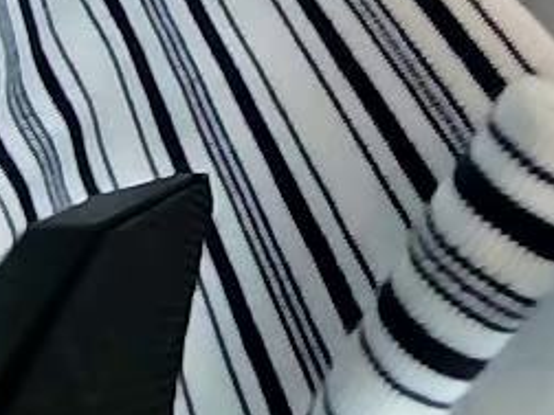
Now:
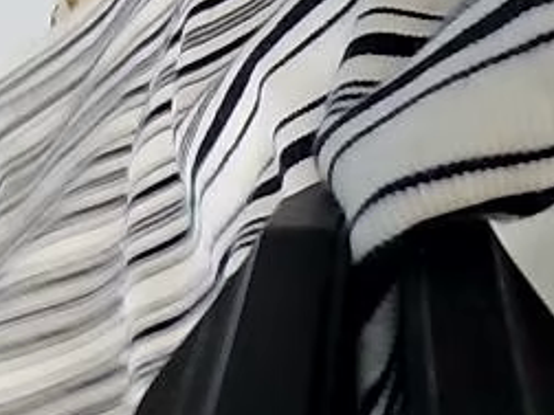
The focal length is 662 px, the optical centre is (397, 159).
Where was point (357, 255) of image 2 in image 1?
moved
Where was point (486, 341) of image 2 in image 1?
on the gripper
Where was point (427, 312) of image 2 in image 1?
on the gripper
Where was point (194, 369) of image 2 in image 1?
on the gripper
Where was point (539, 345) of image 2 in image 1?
on the gripper
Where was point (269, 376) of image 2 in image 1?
on the gripper
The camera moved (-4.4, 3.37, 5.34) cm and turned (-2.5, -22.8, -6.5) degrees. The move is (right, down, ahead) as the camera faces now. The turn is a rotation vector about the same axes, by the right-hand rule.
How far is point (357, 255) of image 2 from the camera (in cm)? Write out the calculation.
Same point in image 1: it moved, so can't triangulate
Estimated depth ≈ 6.9 cm
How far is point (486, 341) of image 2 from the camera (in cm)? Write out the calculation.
Same point in image 1: it moves with the camera, so can't triangulate
Estimated depth ≈ 6.2 cm
